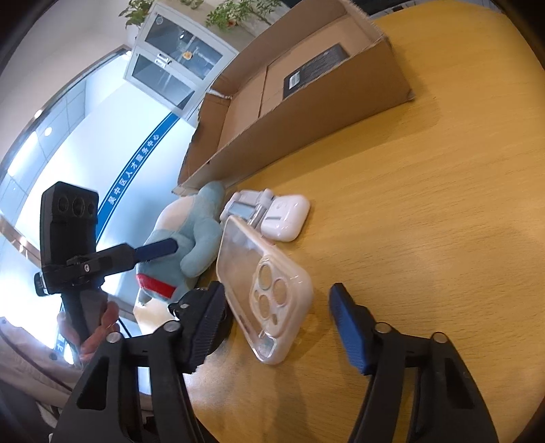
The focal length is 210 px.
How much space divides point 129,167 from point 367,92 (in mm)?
1607

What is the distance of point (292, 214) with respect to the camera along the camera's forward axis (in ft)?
0.55

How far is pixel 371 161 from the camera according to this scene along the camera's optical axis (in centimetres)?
15.5

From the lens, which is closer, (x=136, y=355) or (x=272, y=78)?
(x=136, y=355)

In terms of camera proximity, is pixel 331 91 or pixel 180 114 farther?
pixel 180 114

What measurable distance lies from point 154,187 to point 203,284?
143.3 cm

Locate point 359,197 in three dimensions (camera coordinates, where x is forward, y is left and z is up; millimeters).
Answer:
(150, -66, 25)

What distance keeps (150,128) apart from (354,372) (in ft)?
6.11

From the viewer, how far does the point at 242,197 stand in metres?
0.25

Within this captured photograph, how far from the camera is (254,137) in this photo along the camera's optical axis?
23.5 centimetres

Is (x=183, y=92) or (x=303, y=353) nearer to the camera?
(x=303, y=353)

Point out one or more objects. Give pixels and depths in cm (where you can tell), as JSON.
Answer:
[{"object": "black box", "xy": [315, 71], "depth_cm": 18.7}, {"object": "clear phone case", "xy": [262, 286]}, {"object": "grey stand", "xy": [244, 206], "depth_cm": 22.9}]

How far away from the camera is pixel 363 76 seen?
0.450 feet

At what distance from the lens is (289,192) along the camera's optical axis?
0.732 ft

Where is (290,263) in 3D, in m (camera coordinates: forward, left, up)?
(0.115, -0.009, -0.019)

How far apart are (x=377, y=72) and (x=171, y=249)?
0.932 ft

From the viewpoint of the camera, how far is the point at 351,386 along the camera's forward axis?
0.284ft

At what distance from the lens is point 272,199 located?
0.665ft
